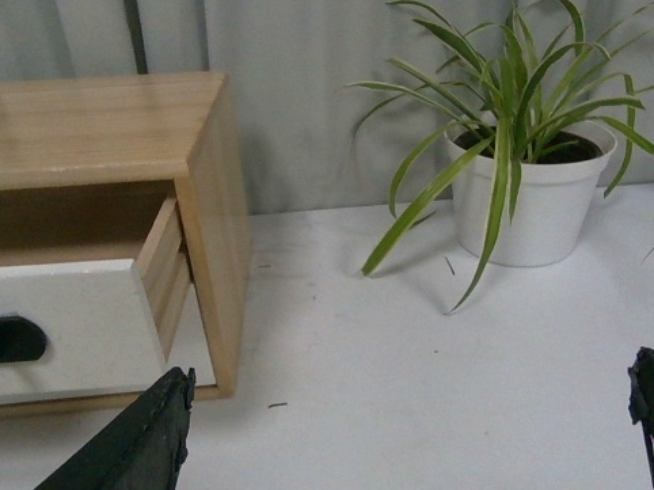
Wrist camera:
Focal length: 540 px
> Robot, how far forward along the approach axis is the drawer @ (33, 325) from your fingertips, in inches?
Approx. 5.4 in.
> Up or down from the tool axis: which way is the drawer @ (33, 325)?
Down.
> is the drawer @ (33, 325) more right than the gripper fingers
No.
